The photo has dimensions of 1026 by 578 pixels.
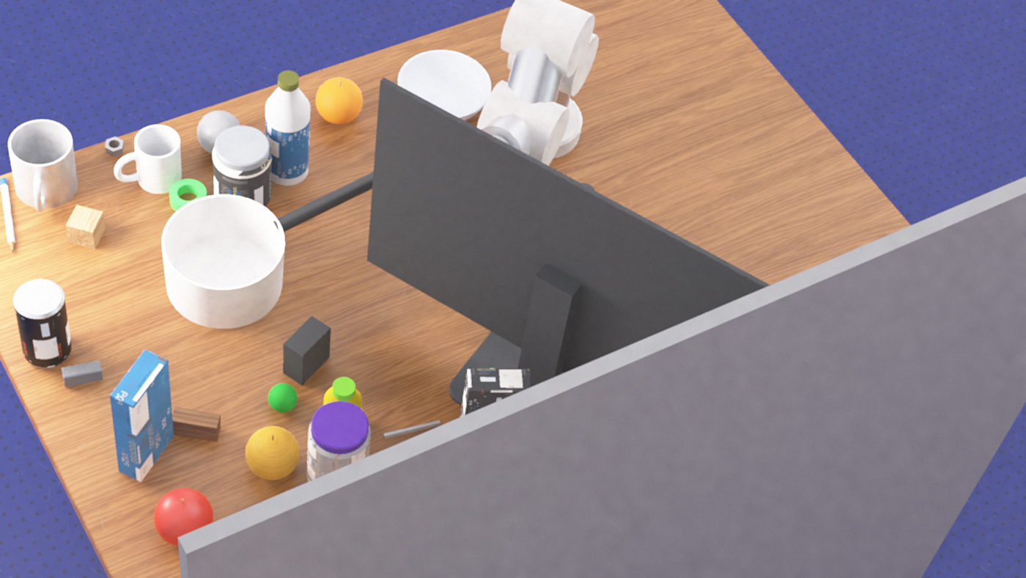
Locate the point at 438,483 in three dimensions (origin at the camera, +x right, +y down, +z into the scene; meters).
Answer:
(-0.078, 0.205, 1.919)

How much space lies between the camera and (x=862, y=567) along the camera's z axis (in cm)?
295.7

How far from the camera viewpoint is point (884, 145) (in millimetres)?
3818

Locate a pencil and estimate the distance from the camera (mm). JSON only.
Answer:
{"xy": [7, 213], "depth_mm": 2646}

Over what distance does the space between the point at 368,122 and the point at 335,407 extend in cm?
63.5

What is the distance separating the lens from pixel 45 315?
2.410 metres

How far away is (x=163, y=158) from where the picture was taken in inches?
104.31

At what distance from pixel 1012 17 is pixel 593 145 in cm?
163.8

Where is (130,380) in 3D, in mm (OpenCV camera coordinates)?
(-481, 115, 2291)

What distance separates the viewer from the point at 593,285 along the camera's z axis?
7.640ft

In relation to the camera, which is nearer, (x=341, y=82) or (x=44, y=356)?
(x=44, y=356)

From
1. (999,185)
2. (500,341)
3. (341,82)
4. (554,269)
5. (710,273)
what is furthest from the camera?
(999,185)

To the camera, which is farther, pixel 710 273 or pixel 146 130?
pixel 146 130

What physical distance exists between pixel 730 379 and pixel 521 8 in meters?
0.748

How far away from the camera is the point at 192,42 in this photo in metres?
3.780

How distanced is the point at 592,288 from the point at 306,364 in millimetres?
433

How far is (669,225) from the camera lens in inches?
109.48

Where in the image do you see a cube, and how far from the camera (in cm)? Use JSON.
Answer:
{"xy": [86, 227], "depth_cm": 260.6}

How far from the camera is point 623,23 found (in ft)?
9.969
